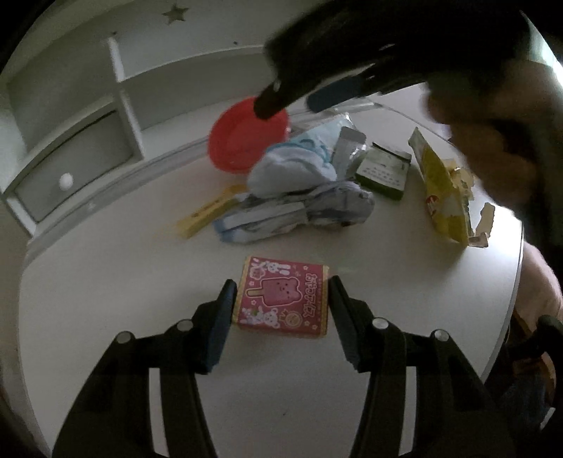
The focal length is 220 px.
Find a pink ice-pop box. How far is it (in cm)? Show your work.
Pixel: (282, 296)
Endpoints: (238, 291), (327, 302)
Size in pixels = sqrt((327 - 238)^2 + (302 - 291)^2) = 90 px
Physical size: about 4.7 cm
Depth = focal length * physical size / size in pixels = 220 * 4.7 / 90 = 11.5 cm
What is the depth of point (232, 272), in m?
0.151
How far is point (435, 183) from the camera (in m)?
0.167
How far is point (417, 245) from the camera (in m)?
0.166
